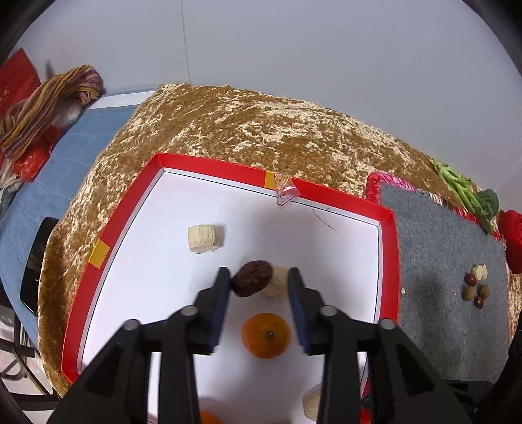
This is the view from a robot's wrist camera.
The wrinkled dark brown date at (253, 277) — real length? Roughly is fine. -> about 3 cm
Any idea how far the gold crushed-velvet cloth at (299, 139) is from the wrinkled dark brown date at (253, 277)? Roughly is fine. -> about 20 cm
